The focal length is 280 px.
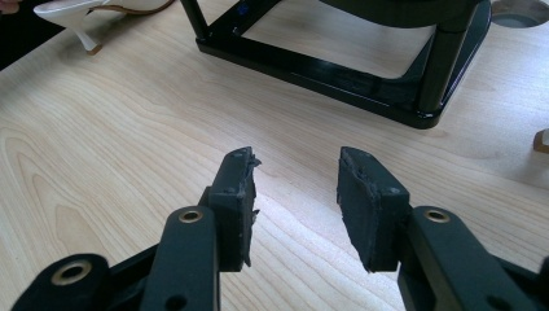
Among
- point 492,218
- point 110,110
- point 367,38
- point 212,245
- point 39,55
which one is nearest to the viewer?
point 212,245

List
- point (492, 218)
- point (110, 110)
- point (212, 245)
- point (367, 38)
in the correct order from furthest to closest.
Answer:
point (110, 110) > point (367, 38) > point (492, 218) > point (212, 245)

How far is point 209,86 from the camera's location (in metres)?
0.292

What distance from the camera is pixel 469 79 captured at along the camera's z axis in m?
0.226

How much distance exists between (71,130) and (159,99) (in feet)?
0.335

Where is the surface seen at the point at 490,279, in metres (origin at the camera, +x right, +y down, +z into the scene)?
(0.039, 0.022, 0.051)

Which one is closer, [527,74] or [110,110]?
[527,74]

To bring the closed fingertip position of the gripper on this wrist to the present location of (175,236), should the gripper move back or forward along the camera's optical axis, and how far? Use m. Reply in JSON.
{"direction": "back", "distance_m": 0.049}

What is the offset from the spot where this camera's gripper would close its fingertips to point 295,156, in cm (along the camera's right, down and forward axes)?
(0.8, -0.6, 10.8)

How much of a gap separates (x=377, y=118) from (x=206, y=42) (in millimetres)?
209

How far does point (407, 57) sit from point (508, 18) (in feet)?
0.353

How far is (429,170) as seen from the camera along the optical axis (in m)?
0.191

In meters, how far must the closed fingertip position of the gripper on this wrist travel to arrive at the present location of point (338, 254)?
0.088

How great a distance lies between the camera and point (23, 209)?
0.826 ft

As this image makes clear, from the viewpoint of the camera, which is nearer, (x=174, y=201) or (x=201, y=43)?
(x=174, y=201)

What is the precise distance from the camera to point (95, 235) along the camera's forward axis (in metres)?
0.220

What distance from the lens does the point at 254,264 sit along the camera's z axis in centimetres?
18.1

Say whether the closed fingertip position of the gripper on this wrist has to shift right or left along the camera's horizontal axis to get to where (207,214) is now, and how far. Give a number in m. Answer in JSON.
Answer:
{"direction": "left", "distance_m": 0.025}

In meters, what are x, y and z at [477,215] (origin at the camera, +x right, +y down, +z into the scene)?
(0.123, 0.037, 0.169)

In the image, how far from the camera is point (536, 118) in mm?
195

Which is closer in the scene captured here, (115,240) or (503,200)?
(503,200)

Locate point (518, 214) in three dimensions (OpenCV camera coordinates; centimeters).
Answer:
(14.4, 3.5, 16.4)

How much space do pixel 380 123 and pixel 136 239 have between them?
206 mm

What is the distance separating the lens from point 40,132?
31.0 cm

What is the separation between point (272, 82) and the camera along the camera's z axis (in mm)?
274

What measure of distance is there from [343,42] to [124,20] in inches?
13.42

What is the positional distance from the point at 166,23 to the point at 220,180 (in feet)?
1.261
